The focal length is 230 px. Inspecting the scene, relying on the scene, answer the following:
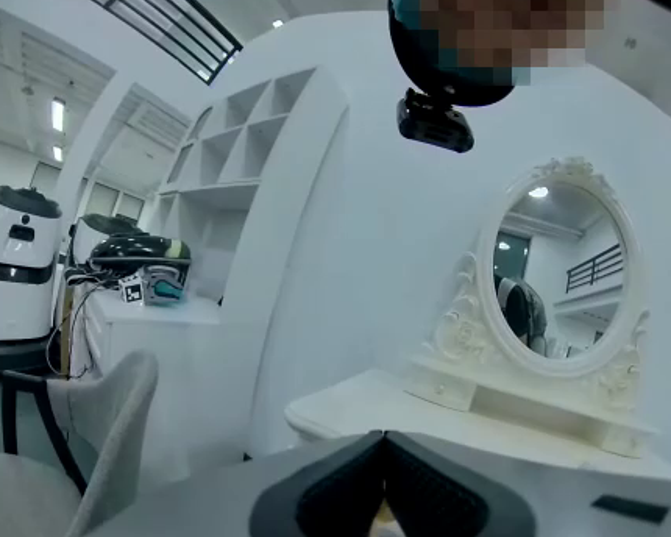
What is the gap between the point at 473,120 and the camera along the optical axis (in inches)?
30.25

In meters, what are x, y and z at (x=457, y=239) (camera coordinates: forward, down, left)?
(0.687, -0.103, -0.381)

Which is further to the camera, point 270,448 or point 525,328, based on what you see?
point 270,448

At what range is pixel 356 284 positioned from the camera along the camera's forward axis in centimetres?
82.5

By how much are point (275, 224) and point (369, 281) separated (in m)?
0.420

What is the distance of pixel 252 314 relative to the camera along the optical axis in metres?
0.891

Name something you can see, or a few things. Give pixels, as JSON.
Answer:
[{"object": "oval mirror", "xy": [557, 281]}]

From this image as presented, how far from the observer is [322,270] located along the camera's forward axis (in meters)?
0.912

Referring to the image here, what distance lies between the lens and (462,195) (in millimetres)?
716

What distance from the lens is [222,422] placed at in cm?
80.0

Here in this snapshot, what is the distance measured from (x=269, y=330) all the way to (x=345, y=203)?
60.4 centimetres

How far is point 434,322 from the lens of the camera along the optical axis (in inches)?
25.79

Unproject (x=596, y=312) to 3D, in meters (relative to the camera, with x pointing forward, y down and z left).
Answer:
(0.436, 0.095, -0.770)

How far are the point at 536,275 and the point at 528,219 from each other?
18.1cm

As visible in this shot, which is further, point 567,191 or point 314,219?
point 314,219

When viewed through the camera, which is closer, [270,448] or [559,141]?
[559,141]

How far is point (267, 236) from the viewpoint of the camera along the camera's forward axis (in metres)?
0.897

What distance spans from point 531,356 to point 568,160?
638 millimetres
